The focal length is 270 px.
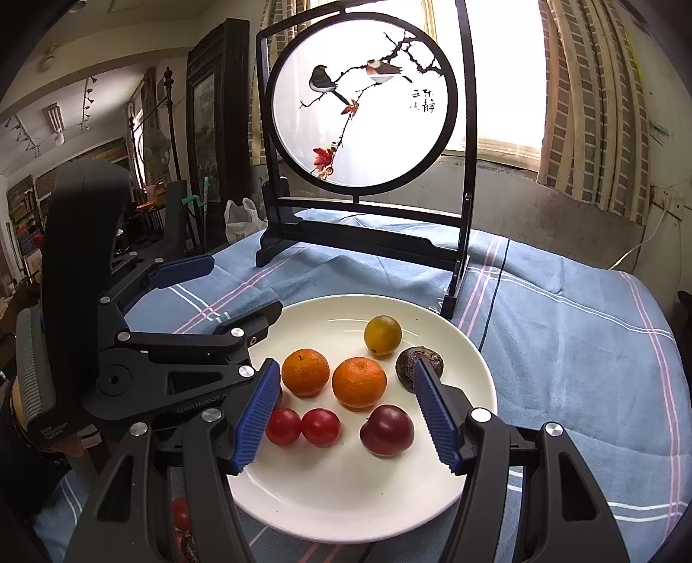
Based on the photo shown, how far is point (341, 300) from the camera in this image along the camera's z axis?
312 mm

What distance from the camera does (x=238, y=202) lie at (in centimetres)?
143.0

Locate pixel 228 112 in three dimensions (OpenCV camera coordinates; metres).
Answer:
(-0.672, -1.020, 1.124)

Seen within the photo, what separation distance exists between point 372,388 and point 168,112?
8.609 ft

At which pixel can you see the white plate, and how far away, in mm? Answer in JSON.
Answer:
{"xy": [346, 498], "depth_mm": 151}

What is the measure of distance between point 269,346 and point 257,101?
1.136 meters

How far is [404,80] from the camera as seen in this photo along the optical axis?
10.33 inches

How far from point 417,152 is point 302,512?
1.325 ft

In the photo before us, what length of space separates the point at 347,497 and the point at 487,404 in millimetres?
130

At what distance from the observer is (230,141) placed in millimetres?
1215

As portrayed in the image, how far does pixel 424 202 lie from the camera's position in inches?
40.29

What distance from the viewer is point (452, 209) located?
0.969m

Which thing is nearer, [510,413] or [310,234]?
[510,413]

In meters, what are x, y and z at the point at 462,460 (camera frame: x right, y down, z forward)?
(0.033, 0.048, 0.061)

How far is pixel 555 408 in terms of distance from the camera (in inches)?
7.40

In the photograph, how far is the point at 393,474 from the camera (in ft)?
0.539

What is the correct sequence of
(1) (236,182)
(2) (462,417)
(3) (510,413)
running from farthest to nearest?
(1) (236,182)
(3) (510,413)
(2) (462,417)

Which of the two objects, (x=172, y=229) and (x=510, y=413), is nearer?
(x=510, y=413)
